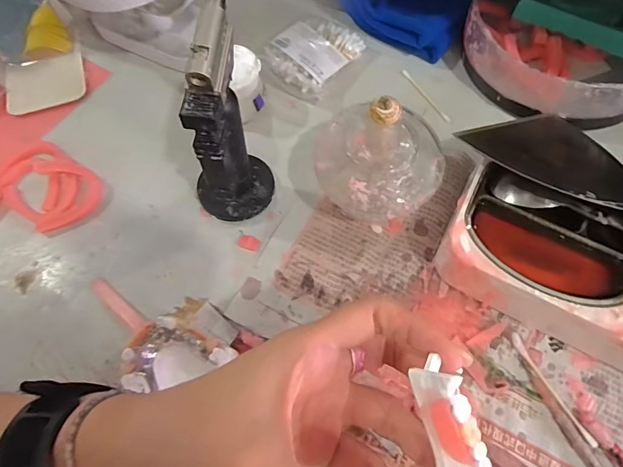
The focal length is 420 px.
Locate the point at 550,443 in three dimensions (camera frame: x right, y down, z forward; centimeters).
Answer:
(15.4, 13.3, 27.3)

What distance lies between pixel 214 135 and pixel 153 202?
5.50 inches

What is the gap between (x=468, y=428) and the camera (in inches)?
6.81

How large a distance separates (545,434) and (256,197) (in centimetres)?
25.9

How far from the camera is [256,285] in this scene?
0.320 m

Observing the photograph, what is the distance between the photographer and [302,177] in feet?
1.154

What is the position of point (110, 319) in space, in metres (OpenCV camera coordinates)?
(-0.145, 0.061, 0.321)

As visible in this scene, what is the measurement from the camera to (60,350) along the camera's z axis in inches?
12.31

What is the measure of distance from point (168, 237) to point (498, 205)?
0.249 meters

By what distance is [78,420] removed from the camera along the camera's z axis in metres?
0.202

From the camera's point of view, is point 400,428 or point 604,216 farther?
point 604,216

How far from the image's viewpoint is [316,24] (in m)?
0.388

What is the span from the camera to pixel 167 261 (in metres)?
0.330

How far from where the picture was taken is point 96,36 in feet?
1.456

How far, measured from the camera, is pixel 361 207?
0.921 ft

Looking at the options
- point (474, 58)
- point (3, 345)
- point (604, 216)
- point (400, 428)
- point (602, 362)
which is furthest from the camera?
point (474, 58)

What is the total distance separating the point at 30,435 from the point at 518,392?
27.6cm

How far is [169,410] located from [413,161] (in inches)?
7.81

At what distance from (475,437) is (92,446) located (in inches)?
6.29

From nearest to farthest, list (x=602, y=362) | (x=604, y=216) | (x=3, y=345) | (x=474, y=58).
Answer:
(x=604, y=216) → (x=602, y=362) → (x=3, y=345) → (x=474, y=58)

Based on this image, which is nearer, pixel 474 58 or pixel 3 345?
pixel 3 345

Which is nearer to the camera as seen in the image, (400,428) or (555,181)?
(400,428)

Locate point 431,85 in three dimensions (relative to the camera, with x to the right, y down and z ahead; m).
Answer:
(0.116, -0.144, 0.383)
